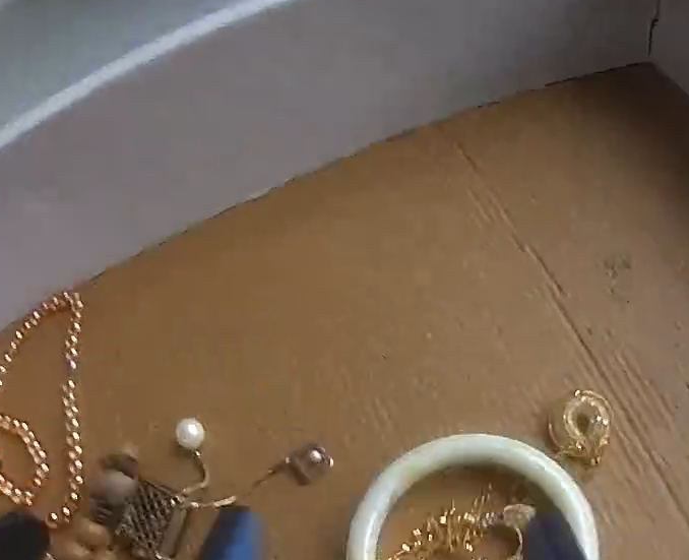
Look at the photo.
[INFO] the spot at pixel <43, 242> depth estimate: 28 cm
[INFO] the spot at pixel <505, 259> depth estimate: 25 cm
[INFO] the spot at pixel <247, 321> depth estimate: 27 cm
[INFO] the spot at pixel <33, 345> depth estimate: 30 cm
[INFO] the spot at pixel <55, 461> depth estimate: 25 cm
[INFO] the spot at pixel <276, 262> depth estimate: 28 cm
